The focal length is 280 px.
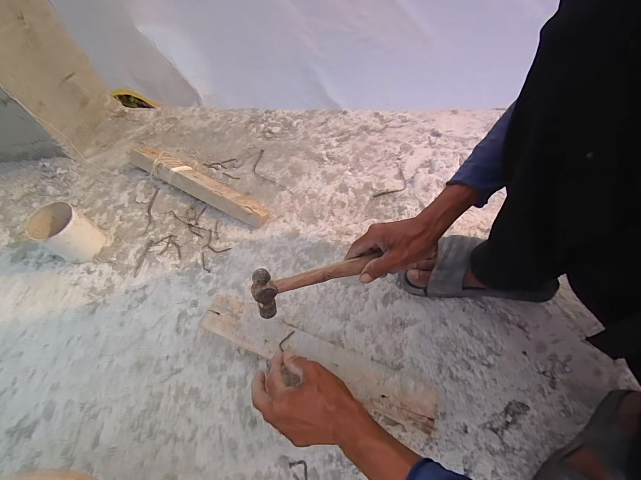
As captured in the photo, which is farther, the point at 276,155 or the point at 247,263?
the point at 276,155

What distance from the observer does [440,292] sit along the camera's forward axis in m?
0.47

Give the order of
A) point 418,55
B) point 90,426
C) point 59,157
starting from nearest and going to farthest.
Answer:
point 90,426 < point 59,157 < point 418,55

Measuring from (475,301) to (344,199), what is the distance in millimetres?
315

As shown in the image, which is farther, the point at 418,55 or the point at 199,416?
the point at 418,55

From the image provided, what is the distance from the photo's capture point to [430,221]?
1.236 ft

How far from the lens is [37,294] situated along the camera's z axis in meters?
0.49

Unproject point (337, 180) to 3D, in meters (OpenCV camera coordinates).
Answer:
(0.038, -0.134, 0.634)

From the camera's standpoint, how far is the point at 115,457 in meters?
0.38

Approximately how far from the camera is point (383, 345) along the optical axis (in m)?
0.45

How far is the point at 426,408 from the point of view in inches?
14.58

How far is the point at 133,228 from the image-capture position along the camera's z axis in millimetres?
560

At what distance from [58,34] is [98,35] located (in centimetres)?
65.8

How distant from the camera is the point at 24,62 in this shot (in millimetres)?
545

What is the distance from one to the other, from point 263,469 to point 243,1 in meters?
1.13

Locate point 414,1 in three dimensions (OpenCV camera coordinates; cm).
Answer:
(32.5, -83.1, 97.6)

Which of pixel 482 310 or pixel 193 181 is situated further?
pixel 193 181

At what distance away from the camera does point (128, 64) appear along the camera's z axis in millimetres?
1208

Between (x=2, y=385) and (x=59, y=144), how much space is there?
0.48 m

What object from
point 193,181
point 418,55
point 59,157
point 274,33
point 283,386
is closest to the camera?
point 283,386

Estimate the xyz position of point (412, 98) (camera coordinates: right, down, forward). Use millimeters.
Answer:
(458, -706, 1401)

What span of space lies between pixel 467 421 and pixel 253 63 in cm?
116.5

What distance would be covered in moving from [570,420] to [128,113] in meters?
1.12
